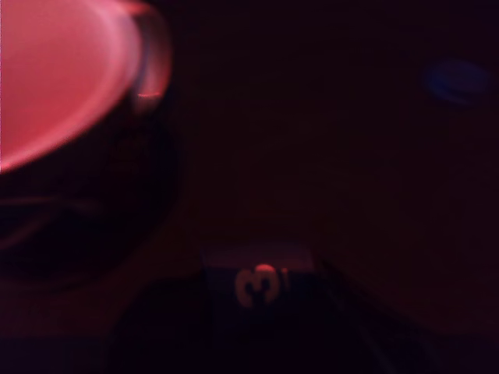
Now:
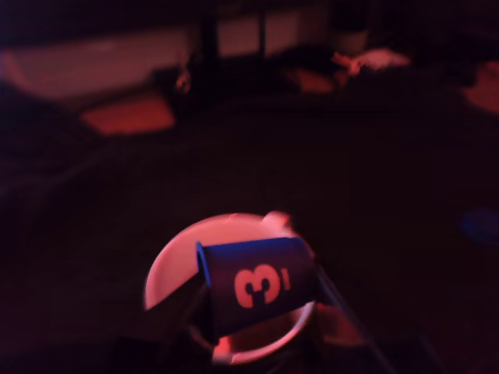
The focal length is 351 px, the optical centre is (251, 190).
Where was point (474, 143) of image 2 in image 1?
out of view
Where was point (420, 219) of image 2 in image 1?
[375, 67]
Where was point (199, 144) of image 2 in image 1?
out of view
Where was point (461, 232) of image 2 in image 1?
[424, 87]
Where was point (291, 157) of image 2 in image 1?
out of view
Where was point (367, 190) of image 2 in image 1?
[314, 28]
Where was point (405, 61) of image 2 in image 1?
out of view
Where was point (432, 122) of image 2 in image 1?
out of view
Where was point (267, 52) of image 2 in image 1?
out of view
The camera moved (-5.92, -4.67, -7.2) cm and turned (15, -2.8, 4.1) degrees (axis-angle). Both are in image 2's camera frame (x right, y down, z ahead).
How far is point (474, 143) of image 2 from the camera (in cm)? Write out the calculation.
Match in image 1: out of view, so can't triangulate
Estimated depth ≈ 36.9 cm
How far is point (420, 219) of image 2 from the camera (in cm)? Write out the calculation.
Match in image 1: (375, 67)
Lens distortion: small
Without the rotation = (375, 67) rotated by (-15, 2.8, -4.1) degrees = (381, 154)
Disparity in y = 154 - 219 = -65 px
Pixels from centre = 154 - 190 = -36 px
Depth = (focal length × move down - pixels from centre × move ahead) / disparity = (351 × (-4.67) - (-36) × (-7.2)) / (-65) = (-1639.17 - 259.2) / (-65) = -1898.37 / (-65) = 29.2 cm
